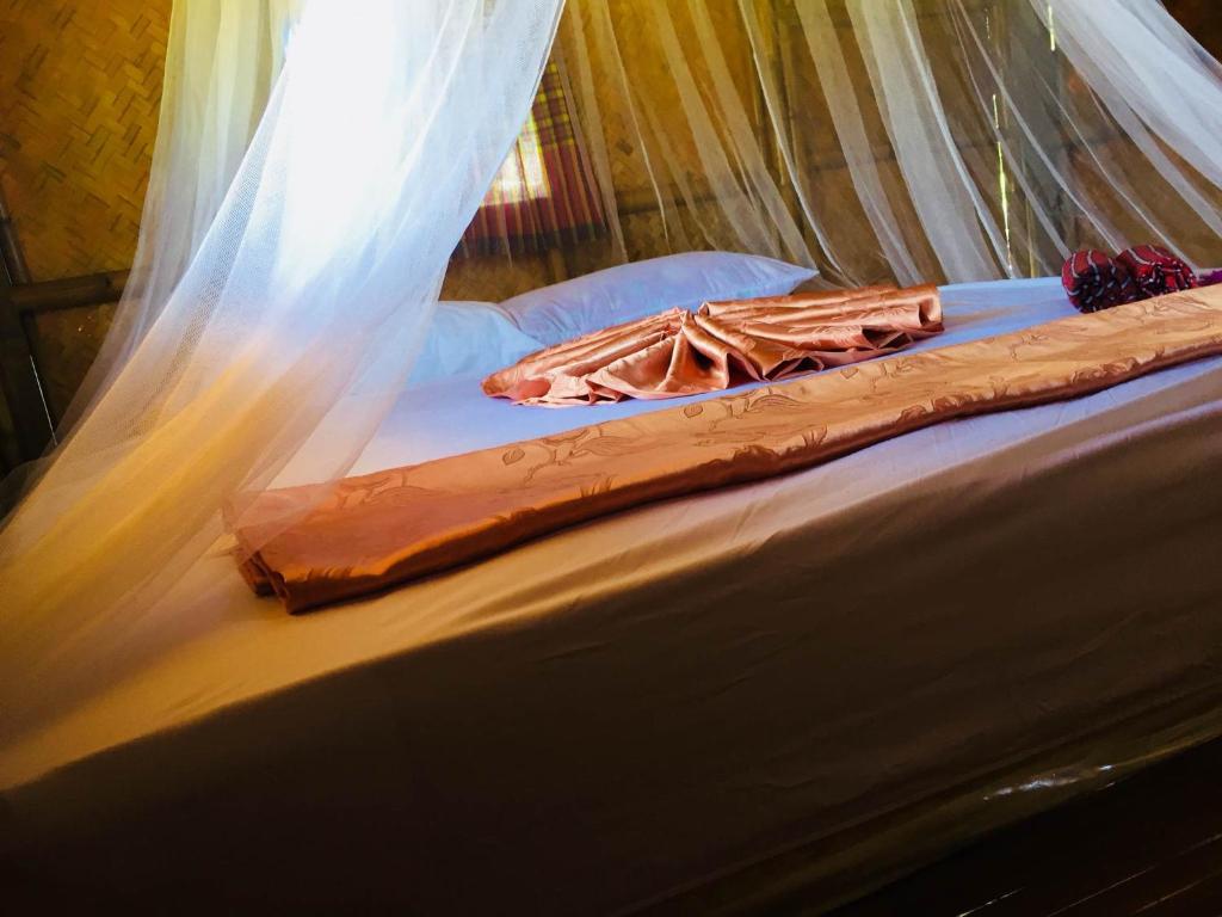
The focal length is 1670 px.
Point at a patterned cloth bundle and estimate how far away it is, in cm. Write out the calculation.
Position in the image: (1123, 276)
Opposite edges: (1061, 283), (1191, 269)
Apparent size = sqrt((1191 - 1061)^2 + (283 - 269)^2) = 131 px
Actual size ≈ 23.1 cm
Distance = focal length * actual size / apparent size = 1670 * 23.1 / 131 = 294.5 cm
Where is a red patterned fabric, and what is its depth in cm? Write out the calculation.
Position in the image: (539, 186)
Opposite edges: (517, 252), (561, 71)
Apparent size = sqrt((561 - 517)^2 + (252 - 71)^2) = 186 px
Actual size ≈ 43.5 cm
Distance = focal length * actual size / apparent size = 1670 * 43.5 / 186 = 390.6 cm
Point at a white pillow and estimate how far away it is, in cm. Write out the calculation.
Position in the image: (648, 291)
Opposite edges: (511, 315), (816, 271)
Apparent size = sqrt((816 - 511)^2 + (315 - 271)^2) = 308 px
Actual size ≈ 67.8 cm
Distance = focal length * actual size / apparent size = 1670 * 67.8 / 308 = 367.6 cm
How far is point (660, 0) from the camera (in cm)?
386.2
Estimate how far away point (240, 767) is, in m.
1.956
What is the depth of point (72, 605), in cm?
203.3
